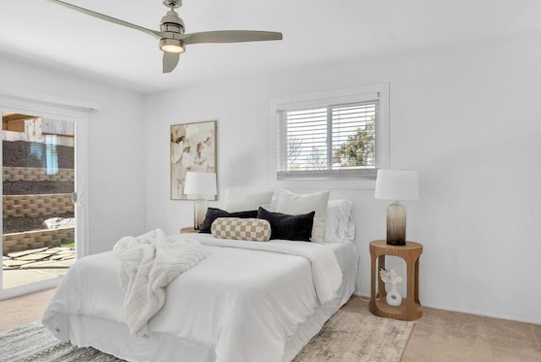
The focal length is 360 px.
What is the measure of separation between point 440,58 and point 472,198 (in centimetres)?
131

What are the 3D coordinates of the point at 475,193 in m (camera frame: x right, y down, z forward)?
(1.81, 0.11, 3.12)

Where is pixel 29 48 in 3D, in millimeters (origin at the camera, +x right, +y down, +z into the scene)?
(-2227, -1227, 3465)

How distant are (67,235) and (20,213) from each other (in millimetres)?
572

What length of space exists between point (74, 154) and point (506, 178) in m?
4.56

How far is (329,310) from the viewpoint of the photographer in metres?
3.00

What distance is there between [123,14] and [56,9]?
1.52 feet

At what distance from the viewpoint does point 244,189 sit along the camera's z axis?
170 inches

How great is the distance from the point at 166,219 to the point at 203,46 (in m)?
2.53

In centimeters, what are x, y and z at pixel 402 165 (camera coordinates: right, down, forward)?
(128, -15, 343)

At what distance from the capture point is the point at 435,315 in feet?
10.1

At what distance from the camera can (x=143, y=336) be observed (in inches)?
84.7

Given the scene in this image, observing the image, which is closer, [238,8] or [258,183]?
[238,8]

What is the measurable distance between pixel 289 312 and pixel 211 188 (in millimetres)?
2367

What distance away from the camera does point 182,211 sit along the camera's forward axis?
488cm

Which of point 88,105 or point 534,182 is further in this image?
point 88,105

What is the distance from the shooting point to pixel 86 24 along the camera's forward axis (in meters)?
2.96

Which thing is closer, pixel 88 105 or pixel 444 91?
pixel 444 91

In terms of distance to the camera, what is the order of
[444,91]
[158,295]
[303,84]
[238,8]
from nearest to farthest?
[158,295], [238,8], [444,91], [303,84]

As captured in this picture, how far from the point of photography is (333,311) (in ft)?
10.1

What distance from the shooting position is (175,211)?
194 inches

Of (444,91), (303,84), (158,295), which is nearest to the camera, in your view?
(158,295)

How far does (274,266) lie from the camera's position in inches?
93.3
